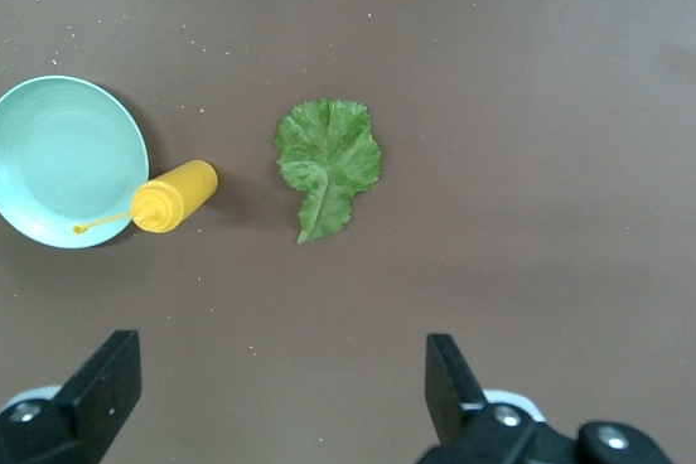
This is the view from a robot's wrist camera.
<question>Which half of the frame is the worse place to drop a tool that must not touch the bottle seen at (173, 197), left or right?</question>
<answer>Left</answer>
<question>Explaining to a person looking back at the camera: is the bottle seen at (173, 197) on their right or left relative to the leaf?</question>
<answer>Right</answer>
